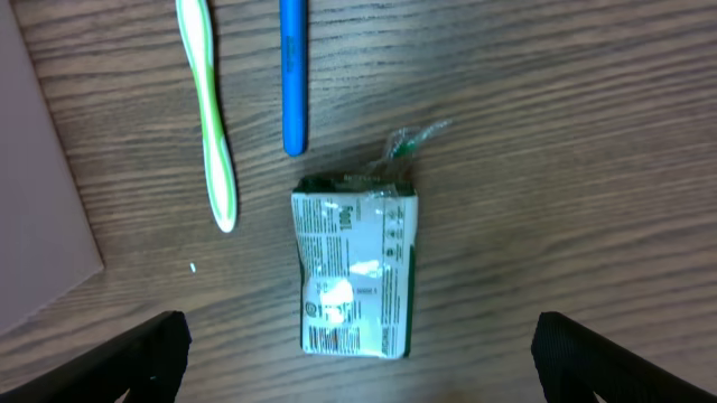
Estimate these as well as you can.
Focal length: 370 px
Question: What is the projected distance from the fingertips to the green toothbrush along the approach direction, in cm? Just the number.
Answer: 9

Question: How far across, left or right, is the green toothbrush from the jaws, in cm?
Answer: 7 left

